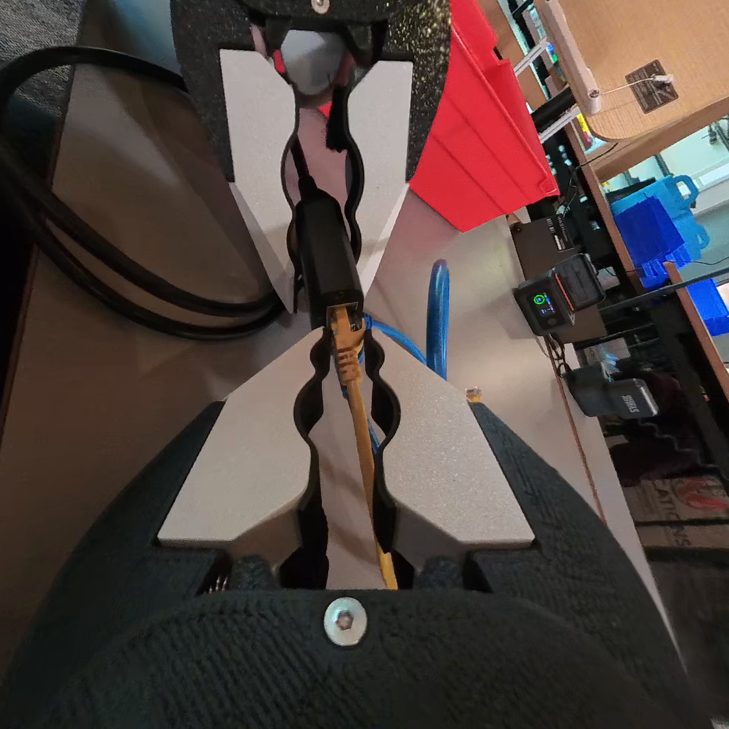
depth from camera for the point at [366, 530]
The point at [366, 530] sits about 18.9 centimetres away.
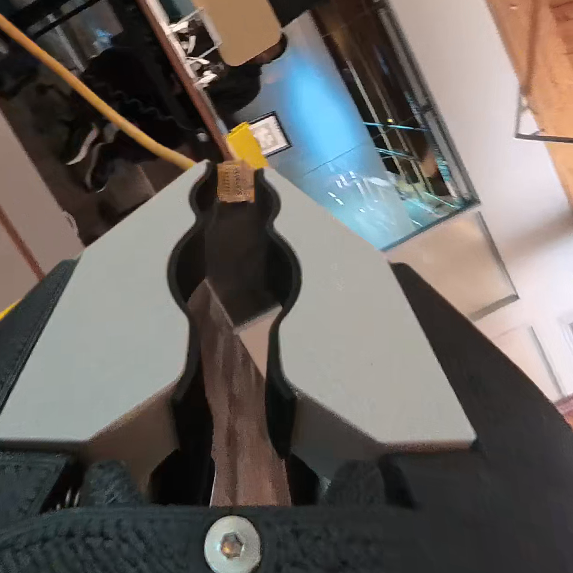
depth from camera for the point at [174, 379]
The point at [174, 379] sits about 7.4 centimetres away.
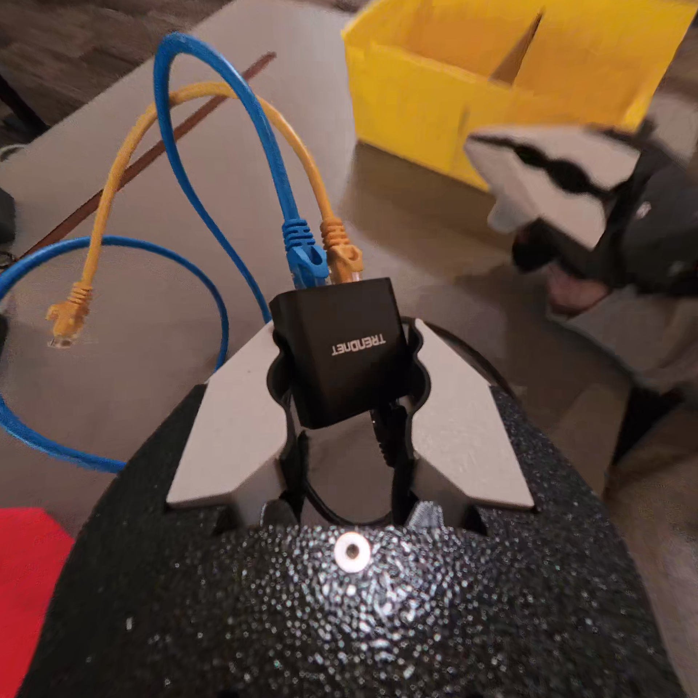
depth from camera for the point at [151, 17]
The point at [151, 17] sits about 182.9 centimetres away.
